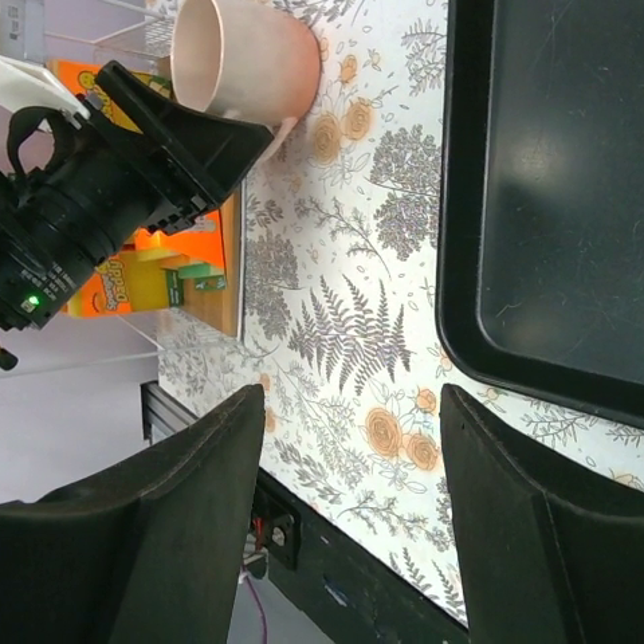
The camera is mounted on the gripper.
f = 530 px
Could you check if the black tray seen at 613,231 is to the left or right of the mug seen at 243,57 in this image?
Right

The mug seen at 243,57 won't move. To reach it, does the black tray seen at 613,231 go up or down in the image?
Up

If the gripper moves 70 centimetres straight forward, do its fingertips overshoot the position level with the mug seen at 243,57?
Yes

